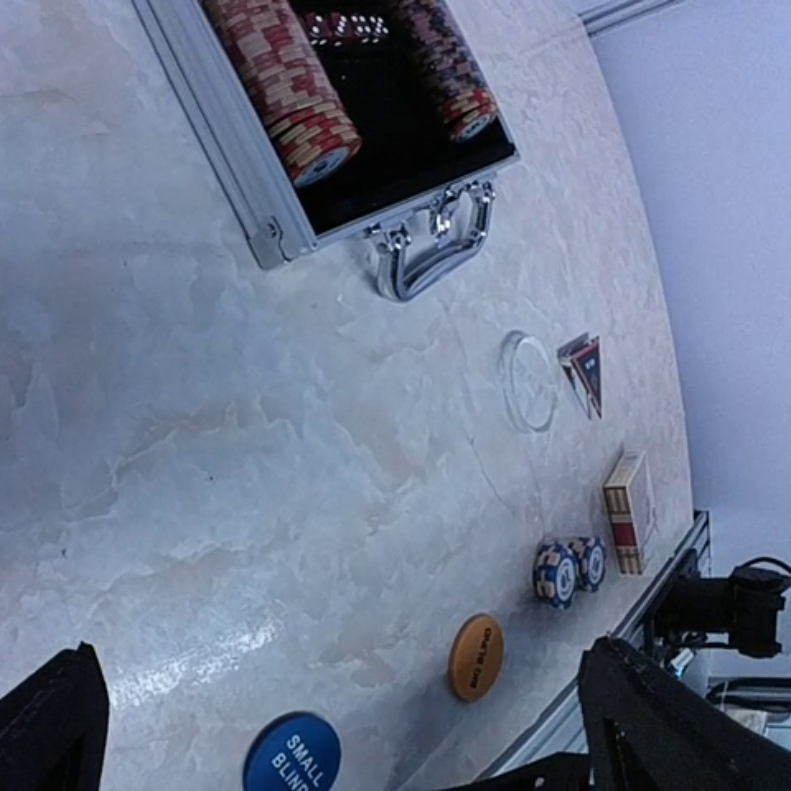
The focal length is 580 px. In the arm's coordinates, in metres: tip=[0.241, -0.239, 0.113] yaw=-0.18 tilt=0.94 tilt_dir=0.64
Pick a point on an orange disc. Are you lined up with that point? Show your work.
Orange disc: at (475, 655)
Going straight down, the gripper lands at: (116, 600)
Offset right in the picture ≈ 0.194 m
Offset up in the picture ≈ -0.056 m
Picture right, in the arm's axes = (cos(yaw), sin(yaw)) = (cos(-0.18), sin(-0.18)) = (0.984, -0.179)
Picture up, in the arm's axes = (-sin(yaw), cos(yaw)) = (0.179, 0.984)
Move = offset right × picture right + offset up × picture up = 0.194 × (0.984, -0.179) + (-0.056) × (0.179, 0.984) = (0.181, -0.090) m
Target = tip + move = (0.241, -0.239) + (0.181, -0.090) = (0.422, -0.329) m
Distance to move = √(0.181² + (-0.090)²) = 0.202 m
Lined up (within 0.02 m)? 0.202 ≥ 0.02, so no
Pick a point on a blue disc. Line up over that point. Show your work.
Blue disc: at (292, 753)
Going straight down, the gripper lands at: (116, 600)
Offset right in the picture ≈ 0.070 m
Offset up in the picture ≈ -0.073 m
Picture right, in the arm's axes = (cos(yaw), sin(yaw)) = (cos(-0.18), sin(-0.18)) = (0.984, -0.179)
Picture up, in the arm's axes = (-sin(yaw), cos(yaw)) = (0.179, 0.984)
Move = offset right × picture right + offset up × picture up = 0.070 × (0.984, -0.179) + (-0.073) × (0.179, 0.984) = (0.056, -0.084) m
Target = tip + move = (0.241, -0.239) + (0.056, -0.084) = (0.297, -0.323) m
Distance to move = √(0.056² + (-0.084)²) = 0.101 m
Lined up before moving (within 0.02 m)? 0.101 ≥ 0.02, so no
